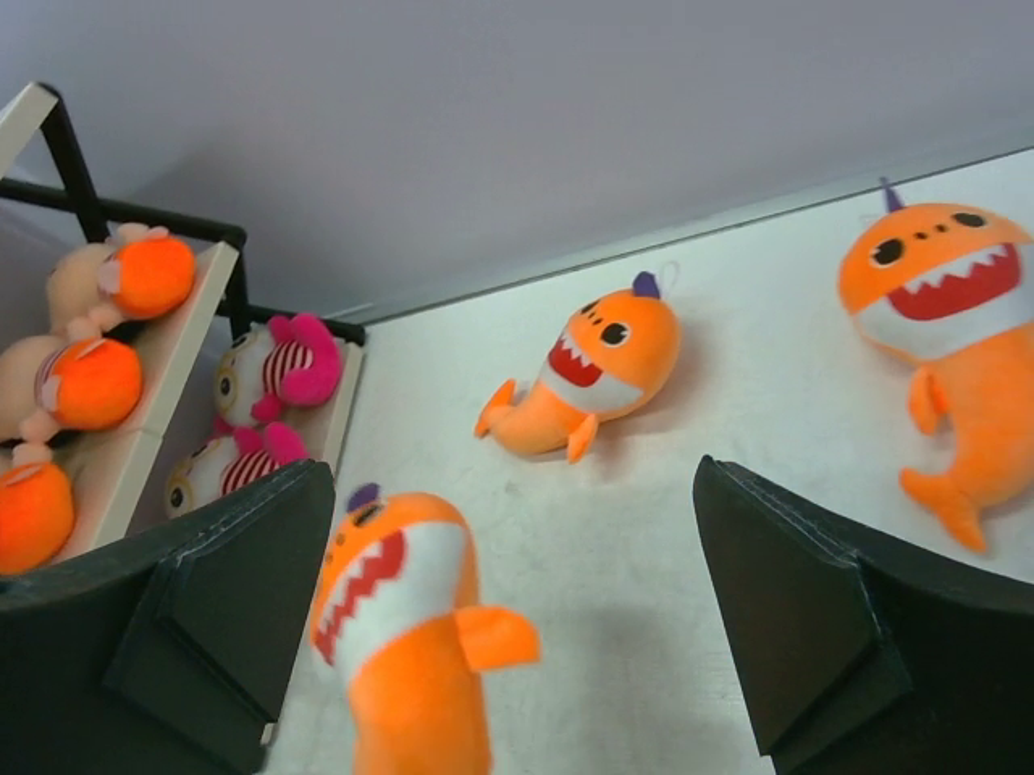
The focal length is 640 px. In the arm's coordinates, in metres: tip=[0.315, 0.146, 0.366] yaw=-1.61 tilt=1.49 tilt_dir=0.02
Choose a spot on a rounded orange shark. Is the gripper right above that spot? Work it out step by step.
Rounded orange shark: at (611, 359)
Spot straight below the gripper: (807, 691)
Gap right in the picture: about -0.078 m
Gap up in the picture: about 0.242 m
Picture right, in the arm's axes = (cos(yaw), sin(yaw)) = (cos(-1.61), sin(-1.61)) = (-0.039, -0.999)
Picture up, in the arm's axes = (-sin(yaw), cos(yaw)) = (0.999, -0.039)
Move = gap right * picture right + gap up * picture up = -0.078 * (-0.039, -0.999) + 0.242 * (0.999, -0.039) = (0.245, 0.068) m
New position = tip + move = (0.315, 0.146) + (0.245, 0.068) = (0.560, 0.214) m
Distance to move = sqrt(0.245^2 + 0.068^2) = 0.254 m
Lined up (within 0.02 m)? 0.254 >= 0.02, so no
